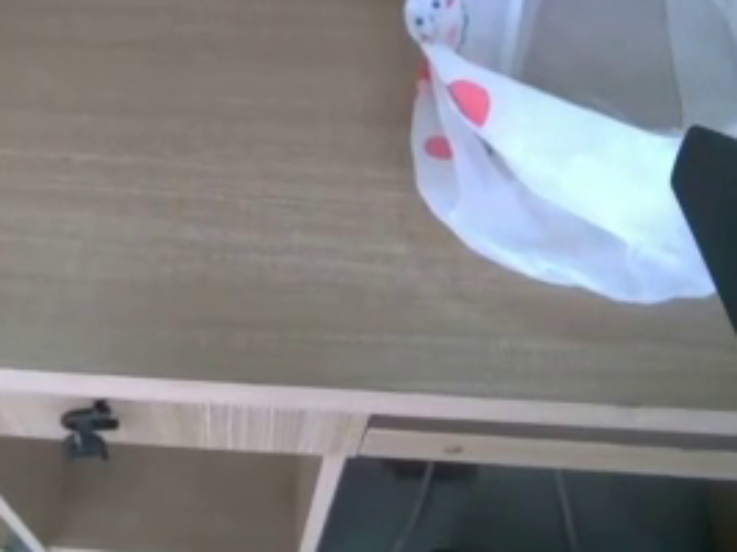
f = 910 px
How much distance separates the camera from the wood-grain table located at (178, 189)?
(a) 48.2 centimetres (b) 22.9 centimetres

a

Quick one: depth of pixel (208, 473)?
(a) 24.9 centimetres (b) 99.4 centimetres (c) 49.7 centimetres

b

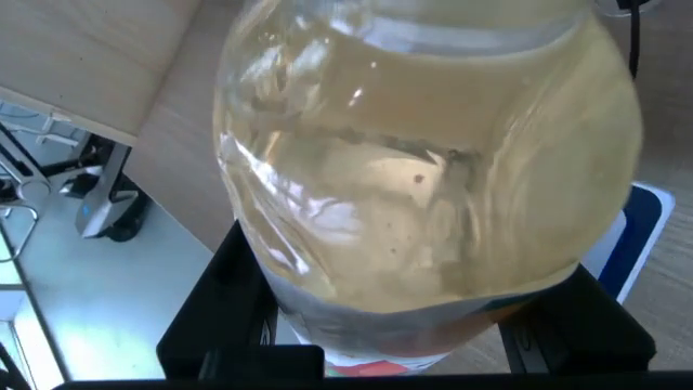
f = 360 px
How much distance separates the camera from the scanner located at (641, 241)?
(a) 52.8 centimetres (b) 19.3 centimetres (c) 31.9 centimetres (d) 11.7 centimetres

b

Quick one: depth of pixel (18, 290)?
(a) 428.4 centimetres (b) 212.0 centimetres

b

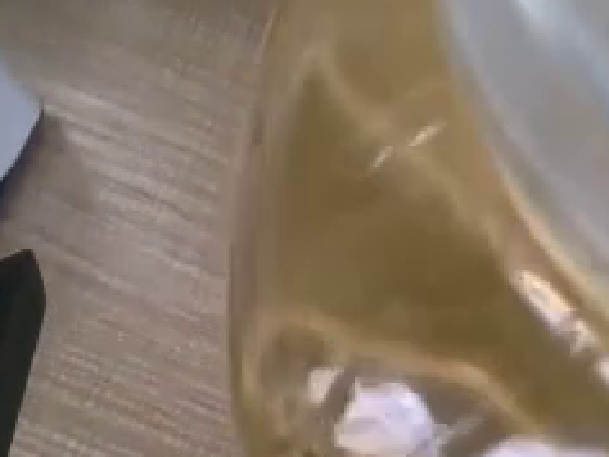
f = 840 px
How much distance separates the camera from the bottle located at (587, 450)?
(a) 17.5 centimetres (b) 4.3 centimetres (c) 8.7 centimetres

a

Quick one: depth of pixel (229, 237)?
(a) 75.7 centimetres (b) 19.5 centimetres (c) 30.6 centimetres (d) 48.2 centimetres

b

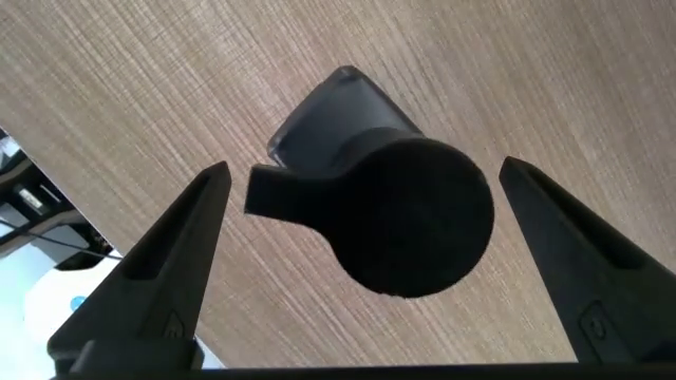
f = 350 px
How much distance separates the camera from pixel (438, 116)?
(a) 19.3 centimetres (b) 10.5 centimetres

a

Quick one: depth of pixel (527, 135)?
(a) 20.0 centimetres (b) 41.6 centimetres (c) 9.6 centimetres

a

